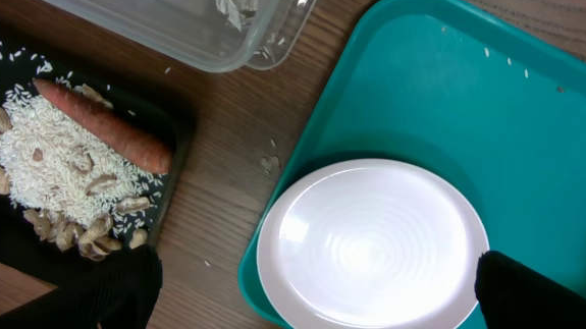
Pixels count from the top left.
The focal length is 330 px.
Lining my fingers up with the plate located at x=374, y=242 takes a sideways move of 5 centimetres to the right.
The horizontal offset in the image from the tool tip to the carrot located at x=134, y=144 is 14 centimetres to the left.
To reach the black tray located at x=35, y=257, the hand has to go left.
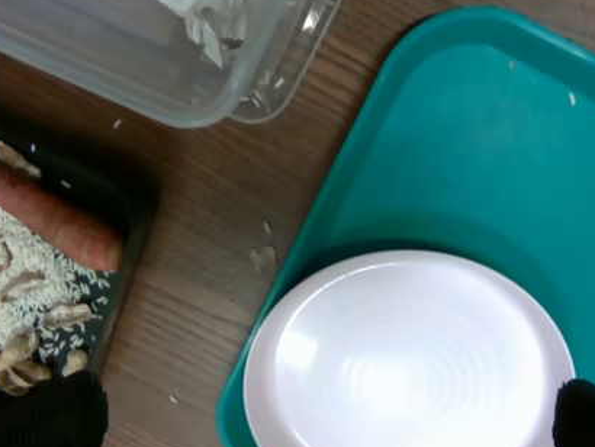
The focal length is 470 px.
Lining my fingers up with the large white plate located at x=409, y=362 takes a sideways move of 5 centimetres to the right.
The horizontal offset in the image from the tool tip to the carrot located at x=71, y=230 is 14 centimetres to the left.
